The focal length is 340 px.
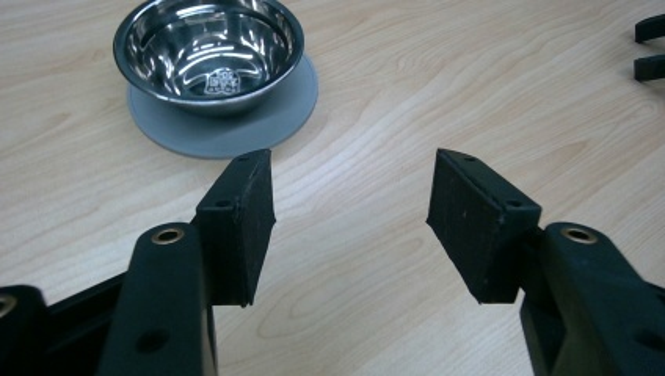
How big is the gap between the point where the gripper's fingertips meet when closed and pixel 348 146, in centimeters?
17.3

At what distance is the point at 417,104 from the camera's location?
1.013 feet

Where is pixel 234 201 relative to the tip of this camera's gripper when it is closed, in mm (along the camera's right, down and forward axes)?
(-28, 8, -27)

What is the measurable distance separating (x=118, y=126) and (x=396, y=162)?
0.222 meters

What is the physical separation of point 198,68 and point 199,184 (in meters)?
0.113

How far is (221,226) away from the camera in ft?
0.259

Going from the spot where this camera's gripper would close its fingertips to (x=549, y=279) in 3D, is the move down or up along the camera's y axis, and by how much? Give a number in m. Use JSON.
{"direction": "down", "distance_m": 0.023}

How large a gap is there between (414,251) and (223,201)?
0.182 meters

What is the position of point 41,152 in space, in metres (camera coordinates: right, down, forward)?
(-0.215, -0.026, 0.249)

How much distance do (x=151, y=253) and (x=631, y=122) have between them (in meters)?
0.418

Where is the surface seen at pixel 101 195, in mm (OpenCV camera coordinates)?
(-162, 5, 236)

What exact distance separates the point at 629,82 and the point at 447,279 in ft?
1.037

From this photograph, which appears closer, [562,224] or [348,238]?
[562,224]

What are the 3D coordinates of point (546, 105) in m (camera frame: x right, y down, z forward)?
(0.205, -0.079, 0.324)

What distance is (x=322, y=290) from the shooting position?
21.9 centimetres

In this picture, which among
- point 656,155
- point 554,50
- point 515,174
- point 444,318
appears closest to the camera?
point 444,318

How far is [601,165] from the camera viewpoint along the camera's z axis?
0.294 m

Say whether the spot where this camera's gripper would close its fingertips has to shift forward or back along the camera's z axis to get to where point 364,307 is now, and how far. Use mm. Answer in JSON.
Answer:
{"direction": "forward", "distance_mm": 108}

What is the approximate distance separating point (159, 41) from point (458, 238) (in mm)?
280

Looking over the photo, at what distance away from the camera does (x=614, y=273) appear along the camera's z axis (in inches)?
2.46

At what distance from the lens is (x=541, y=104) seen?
0.325 m

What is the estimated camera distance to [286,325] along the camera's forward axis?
0.206 m

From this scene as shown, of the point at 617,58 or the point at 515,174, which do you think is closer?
the point at 515,174

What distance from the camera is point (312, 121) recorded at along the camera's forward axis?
28.7cm

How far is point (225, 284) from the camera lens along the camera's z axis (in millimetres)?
84

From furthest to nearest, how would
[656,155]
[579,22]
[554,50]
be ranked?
[579,22] → [554,50] → [656,155]
